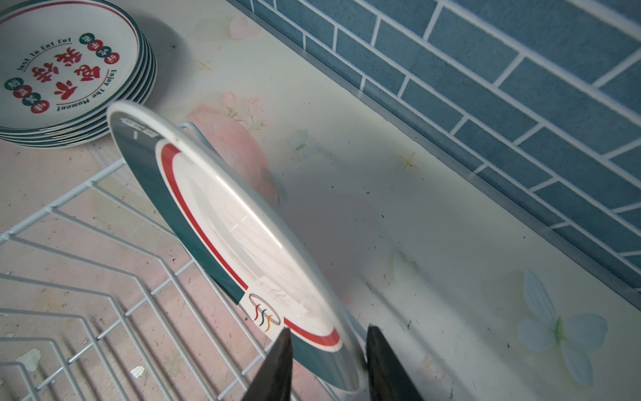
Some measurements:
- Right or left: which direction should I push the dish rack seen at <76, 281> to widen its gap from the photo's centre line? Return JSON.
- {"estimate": "left"}
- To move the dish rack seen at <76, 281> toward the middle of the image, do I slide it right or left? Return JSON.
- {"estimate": "right"}
